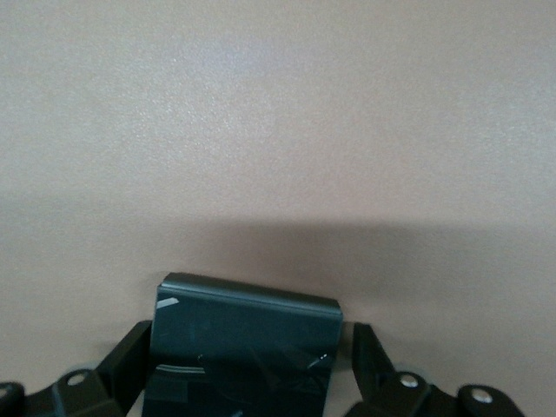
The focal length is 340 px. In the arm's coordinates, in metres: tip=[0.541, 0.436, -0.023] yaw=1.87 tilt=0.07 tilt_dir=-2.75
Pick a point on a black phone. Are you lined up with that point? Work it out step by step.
Black phone: at (244, 347)
Spot straight below the gripper: (258, 332)
Error right in the picture ≈ -0.003 m
Error up in the picture ≈ 0.009 m (measured in the arm's xy plane; from this camera angle, the point appears below the landing spot)
Picture right, in the arm's axes = (cos(yaw), sin(yaw)) = (cos(1.87), sin(1.87)) = (-0.295, 0.956)
Picture up, in the arm's axes = (-sin(yaw), cos(yaw)) = (-0.956, -0.295)
Move = error right · picture right + error up · picture up = -0.003 · (-0.295, 0.956) + 0.009 · (-0.956, -0.295) = (-0.008, -0.006) m
New position = tip + move = (0.541, 0.436) + (-0.008, -0.006) = (0.533, 0.430) m
Distance to move = √((-0.008)² + (-0.006)²) = 0.010 m
Lined up (within 0.02 m)? 0.010 < 0.02, so yes
